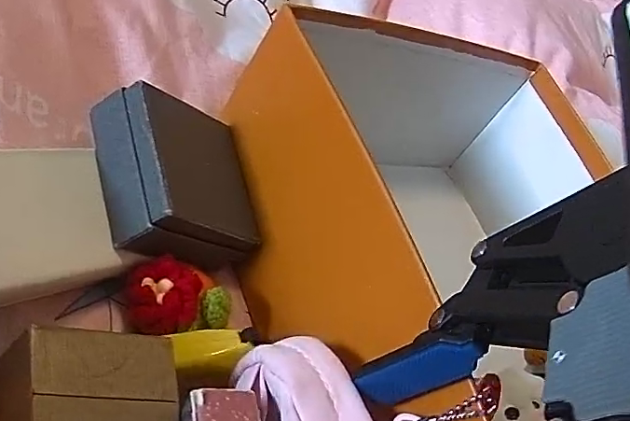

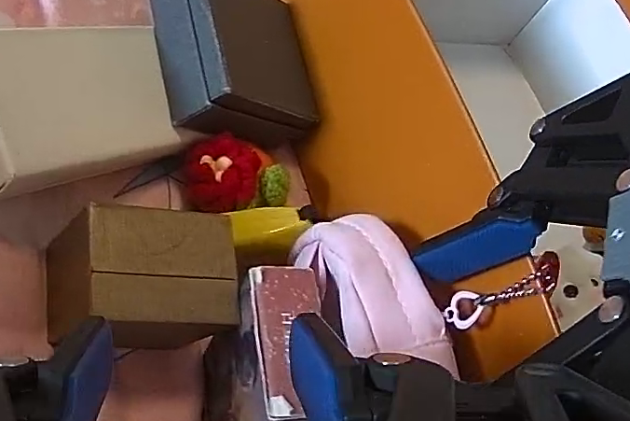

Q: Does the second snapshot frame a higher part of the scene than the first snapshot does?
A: No.
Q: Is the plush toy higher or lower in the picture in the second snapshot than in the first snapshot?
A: Higher.
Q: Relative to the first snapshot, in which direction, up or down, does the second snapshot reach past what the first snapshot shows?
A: Down.
